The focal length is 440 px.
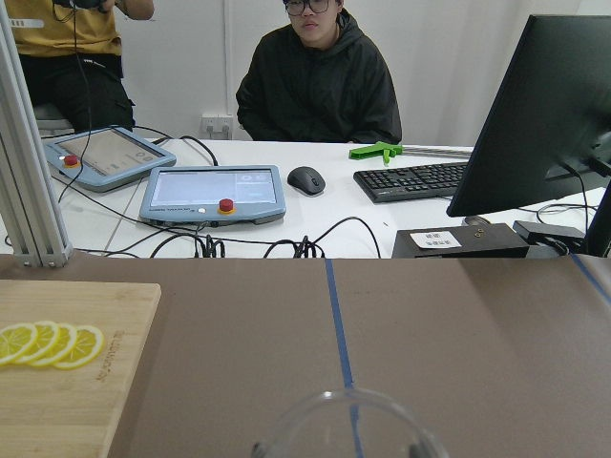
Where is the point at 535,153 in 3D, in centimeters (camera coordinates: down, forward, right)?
(-11.8, 69.9, 36.2)

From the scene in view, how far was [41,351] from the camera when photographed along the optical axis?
1.522ft

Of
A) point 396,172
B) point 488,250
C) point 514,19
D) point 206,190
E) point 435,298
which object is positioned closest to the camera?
point 435,298

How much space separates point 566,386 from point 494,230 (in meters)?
0.379

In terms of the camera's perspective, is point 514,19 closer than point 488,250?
No

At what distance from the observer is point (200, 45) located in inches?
89.16

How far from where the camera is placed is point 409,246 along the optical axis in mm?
775

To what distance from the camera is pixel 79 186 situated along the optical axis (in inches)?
39.56

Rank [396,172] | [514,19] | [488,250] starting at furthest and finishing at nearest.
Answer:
[514,19] → [396,172] → [488,250]

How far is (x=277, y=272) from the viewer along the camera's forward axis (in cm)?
63.6

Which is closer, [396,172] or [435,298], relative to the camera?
[435,298]

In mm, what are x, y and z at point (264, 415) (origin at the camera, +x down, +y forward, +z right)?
(192, 450, -42)

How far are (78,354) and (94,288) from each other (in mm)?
110

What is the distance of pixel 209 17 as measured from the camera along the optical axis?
219.8 cm

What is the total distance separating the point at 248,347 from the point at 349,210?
53.3 cm

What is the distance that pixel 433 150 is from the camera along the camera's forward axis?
1.277m

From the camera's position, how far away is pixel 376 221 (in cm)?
96.4

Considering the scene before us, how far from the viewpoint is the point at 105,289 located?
561 millimetres

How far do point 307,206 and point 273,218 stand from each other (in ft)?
0.349

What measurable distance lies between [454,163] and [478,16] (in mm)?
1513

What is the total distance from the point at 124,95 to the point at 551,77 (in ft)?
4.138

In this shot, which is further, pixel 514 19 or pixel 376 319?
pixel 514 19

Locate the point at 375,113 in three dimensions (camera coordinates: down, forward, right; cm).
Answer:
(-39.1, 150.7, 23.6)
